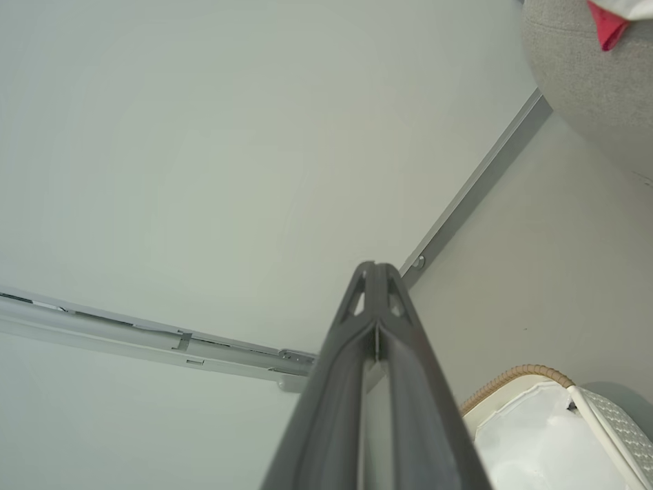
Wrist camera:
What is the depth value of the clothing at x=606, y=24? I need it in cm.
The estimated depth of the clothing at x=606, y=24 from the camera is 18.9 centimeters.
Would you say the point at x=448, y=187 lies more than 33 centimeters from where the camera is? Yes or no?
Yes.
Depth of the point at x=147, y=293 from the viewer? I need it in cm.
Looking through the camera, the point at x=147, y=293 is about 81.0 centimeters away.
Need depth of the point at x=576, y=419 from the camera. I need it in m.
The camera is separated from the point at x=576, y=419 by 0.372 meters.
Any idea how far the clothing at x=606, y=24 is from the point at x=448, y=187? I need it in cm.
The clothing at x=606, y=24 and the point at x=448, y=187 are 51.2 centimeters apart.
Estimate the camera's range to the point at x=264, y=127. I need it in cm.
In camera coordinates, the point at x=264, y=127 has a depth of 61.1 centimeters.
